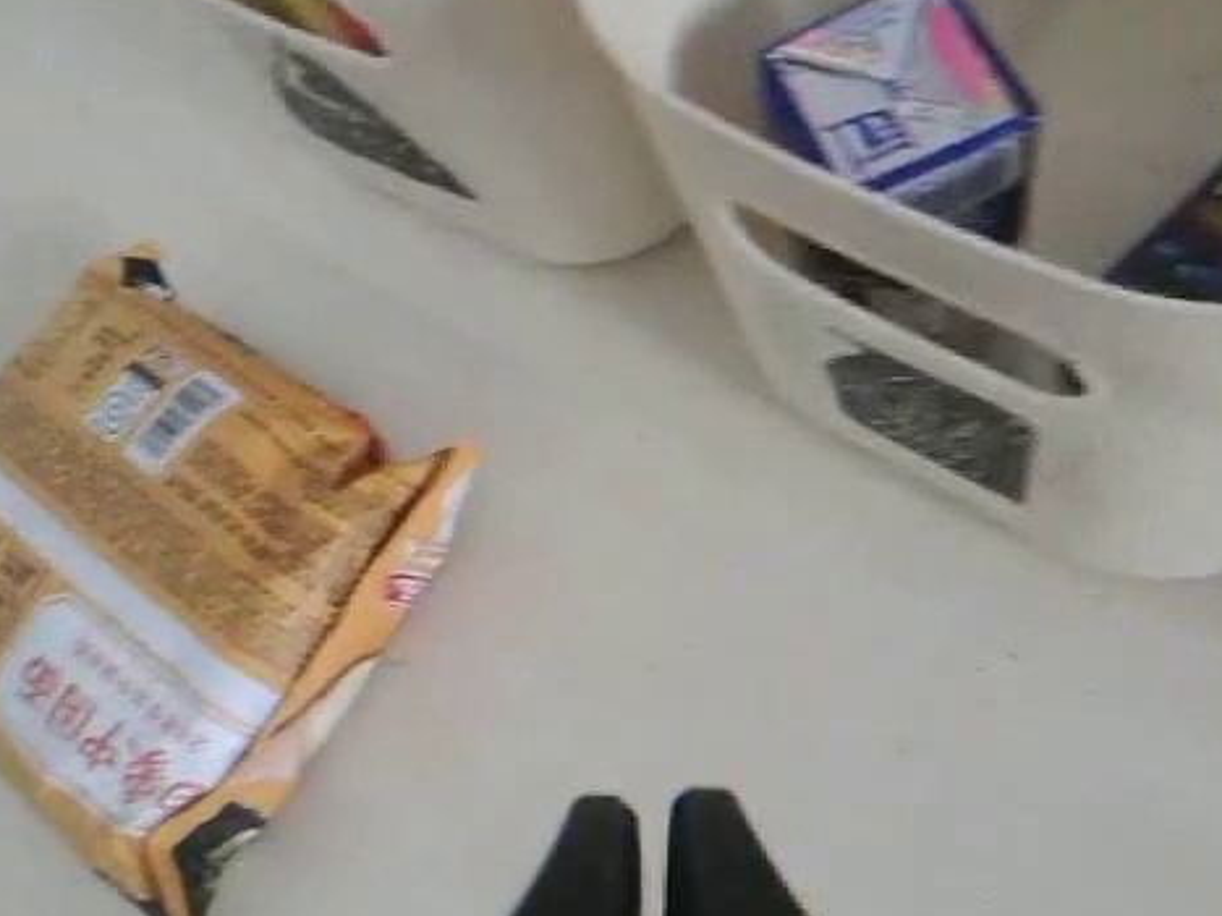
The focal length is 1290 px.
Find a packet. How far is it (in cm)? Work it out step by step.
Location: (158, 556)
Edge pixels: (4, 770), (270, 363)
Span in pixels = sqrt((270 - 4)^2 + (770 - 363)^2) = 486 px
Actual span: about 12.7 cm
Distance from the camera = focal length * actual span / span in pixels = 1290 * 12.7 / 486 = 33.7 cm
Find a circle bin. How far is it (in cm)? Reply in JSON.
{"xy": [1218, 422], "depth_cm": 21.7}
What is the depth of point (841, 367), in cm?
29.0
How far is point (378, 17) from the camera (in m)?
0.303
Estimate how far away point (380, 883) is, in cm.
33.7
